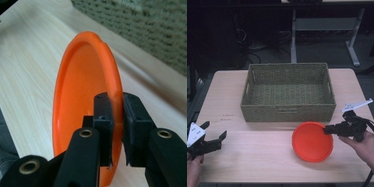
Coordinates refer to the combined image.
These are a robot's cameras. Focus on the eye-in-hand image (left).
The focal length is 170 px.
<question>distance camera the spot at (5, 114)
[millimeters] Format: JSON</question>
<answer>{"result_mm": 310}</answer>
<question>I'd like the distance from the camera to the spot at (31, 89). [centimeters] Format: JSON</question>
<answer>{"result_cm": 31.4}</answer>
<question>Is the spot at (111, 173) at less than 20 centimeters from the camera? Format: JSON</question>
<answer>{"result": true}</answer>
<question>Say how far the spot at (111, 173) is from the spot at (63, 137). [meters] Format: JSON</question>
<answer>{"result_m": 0.132}</answer>
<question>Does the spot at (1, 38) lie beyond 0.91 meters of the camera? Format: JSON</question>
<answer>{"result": false}</answer>
